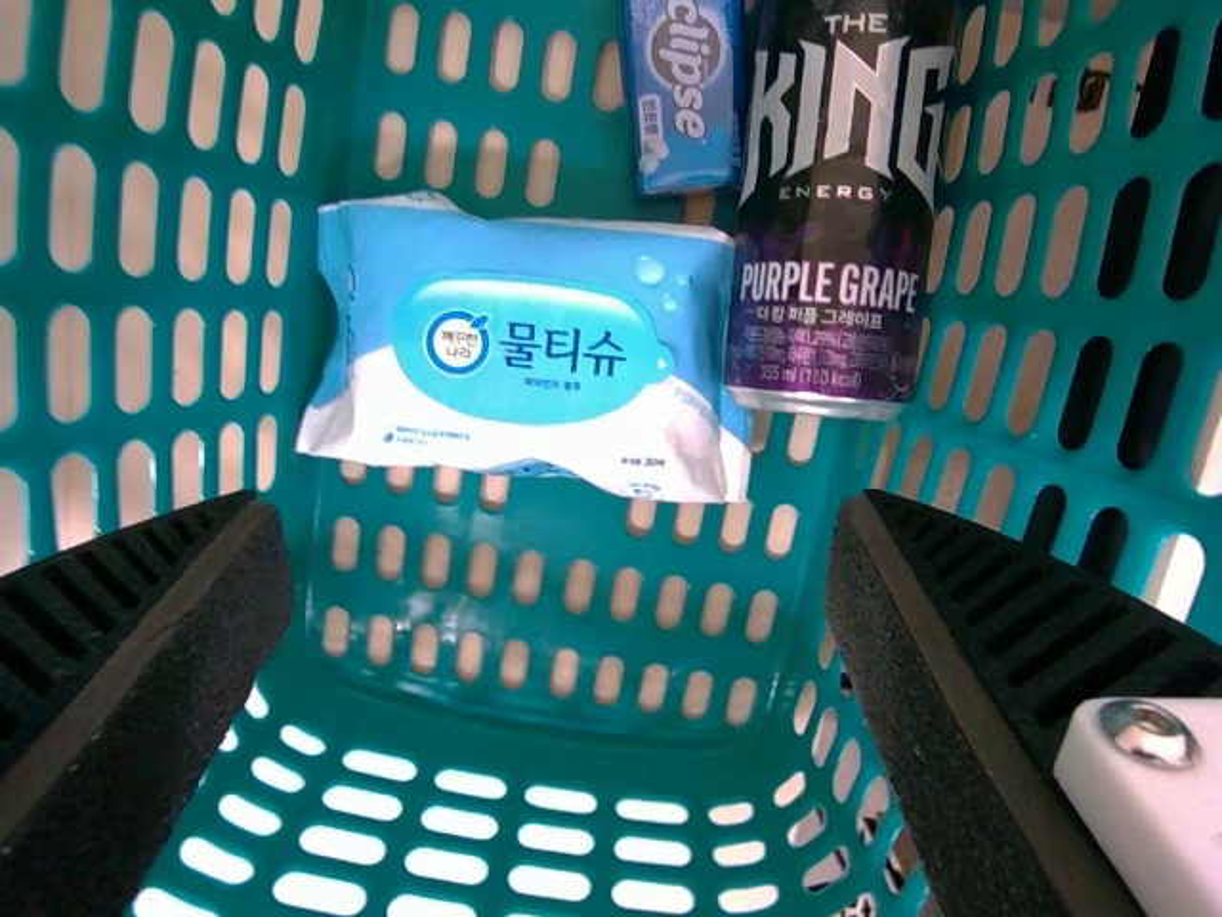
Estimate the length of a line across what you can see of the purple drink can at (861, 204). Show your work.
Actual span ~ 5.3 cm
Endpoints: (740, 191), (932, 213)
Span in pixels = sqrt((932 - 740)**2 + (213 - 191)**2) = 193 px
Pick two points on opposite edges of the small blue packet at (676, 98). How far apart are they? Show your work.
Actual span ~ 3.4 cm
Endpoints: (627, 98), (739, 98)
Span in pixels = 739 - 627 = 112 px
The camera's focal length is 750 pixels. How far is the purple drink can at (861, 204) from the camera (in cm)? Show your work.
Depth = focal length * actual span / span in pixels = 750 * 5.3 / 193 = 20.6 cm
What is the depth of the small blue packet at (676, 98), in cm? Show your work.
Depth = focal length * actual span / span in pixels = 750 * 3.4 / 112 = 22.8 cm
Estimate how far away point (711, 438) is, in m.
0.243
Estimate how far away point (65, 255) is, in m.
0.158
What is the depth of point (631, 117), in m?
0.233
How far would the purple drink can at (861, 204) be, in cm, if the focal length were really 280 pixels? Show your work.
Depth = focal length * actual span / span in pixels = 280 * 5.3 / 193 = 7.7 cm
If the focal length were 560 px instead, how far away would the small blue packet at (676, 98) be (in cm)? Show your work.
Depth = focal length * actual span / span in pixels = 560 * 3.4 / 112 = 17.0 cm
